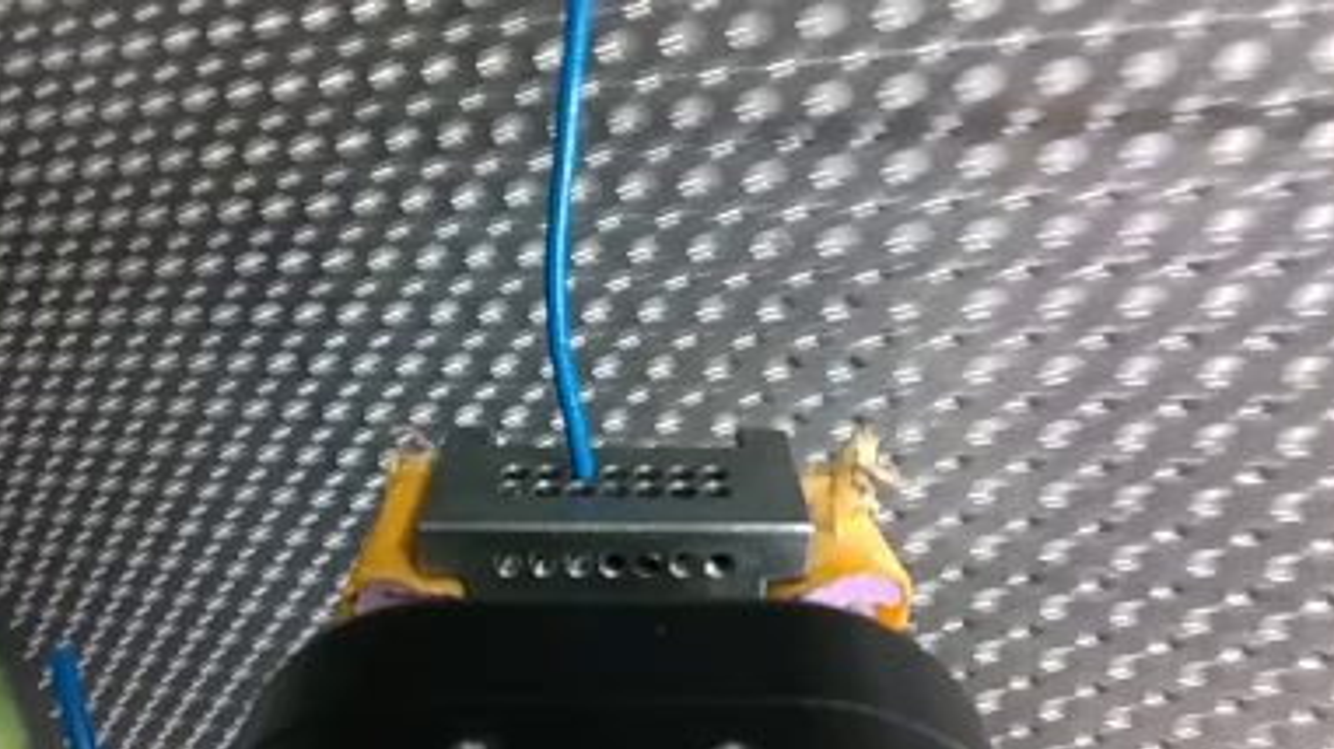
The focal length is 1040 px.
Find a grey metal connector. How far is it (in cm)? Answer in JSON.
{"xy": [607, 498], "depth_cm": 11.7}
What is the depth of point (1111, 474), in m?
0.307
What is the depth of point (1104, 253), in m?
0.283
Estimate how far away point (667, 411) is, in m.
0.355
